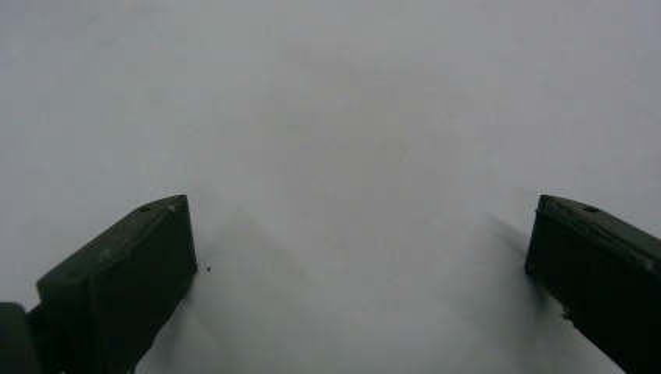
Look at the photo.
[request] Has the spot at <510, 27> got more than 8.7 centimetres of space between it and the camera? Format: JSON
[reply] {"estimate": true}
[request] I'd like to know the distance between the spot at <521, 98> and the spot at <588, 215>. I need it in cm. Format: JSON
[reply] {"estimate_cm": 6.6}
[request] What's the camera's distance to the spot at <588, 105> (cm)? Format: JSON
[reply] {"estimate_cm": 12.0}
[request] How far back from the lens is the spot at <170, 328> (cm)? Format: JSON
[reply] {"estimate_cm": 8.9}
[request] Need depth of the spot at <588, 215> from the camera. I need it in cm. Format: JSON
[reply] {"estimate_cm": 7.0}
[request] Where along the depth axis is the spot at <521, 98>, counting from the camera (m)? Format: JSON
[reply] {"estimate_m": 0.121}
